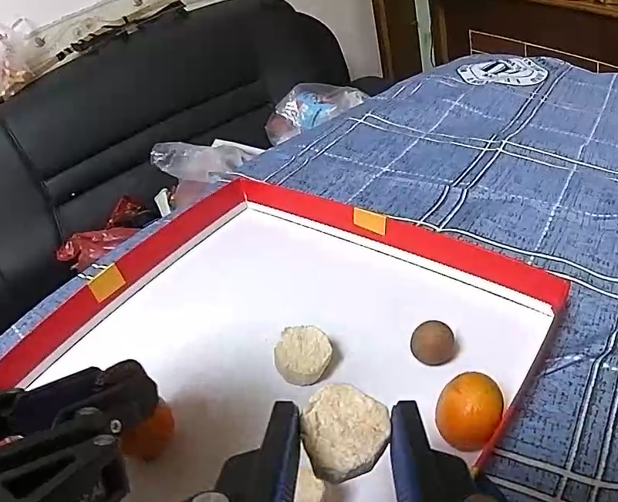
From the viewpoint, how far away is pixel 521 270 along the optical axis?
0.802 ft

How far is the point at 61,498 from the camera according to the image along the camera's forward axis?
95mm

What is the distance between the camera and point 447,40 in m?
1.143

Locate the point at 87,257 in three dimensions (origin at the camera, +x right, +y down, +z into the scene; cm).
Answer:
(-38.6, 0.4, 76.6)

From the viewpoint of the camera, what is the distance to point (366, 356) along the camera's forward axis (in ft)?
0.801

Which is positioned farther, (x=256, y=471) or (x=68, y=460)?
(x=68, y=460)

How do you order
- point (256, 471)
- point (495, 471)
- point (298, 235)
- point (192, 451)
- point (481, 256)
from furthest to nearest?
1. point (298, 235)
2. point (481, 256)
3. point (192, 451)
4. point (495, 471)
5. point (256, 471)

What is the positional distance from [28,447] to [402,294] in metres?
0.216

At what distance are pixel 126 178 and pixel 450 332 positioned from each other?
0.995 meters

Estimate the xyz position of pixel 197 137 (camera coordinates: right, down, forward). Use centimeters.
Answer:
(-27.8, -28.4, 113.8)

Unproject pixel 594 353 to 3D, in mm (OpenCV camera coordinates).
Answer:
(149, 51, 212)

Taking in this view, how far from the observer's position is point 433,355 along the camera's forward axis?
223 mm

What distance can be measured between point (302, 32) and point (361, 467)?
4.267 feet

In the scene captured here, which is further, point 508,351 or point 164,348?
point 164,348

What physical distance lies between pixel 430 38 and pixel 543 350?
1.361 metres

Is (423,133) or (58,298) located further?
(423,133)

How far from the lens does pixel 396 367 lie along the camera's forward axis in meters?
0.234

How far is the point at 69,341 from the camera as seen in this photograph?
0.956ft

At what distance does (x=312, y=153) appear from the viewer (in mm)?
456

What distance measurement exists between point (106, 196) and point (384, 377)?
3.183ft

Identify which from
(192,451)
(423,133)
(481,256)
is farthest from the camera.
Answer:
(423,133)

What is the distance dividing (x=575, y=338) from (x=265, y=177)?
0.300 m

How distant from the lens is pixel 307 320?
0.899 ft
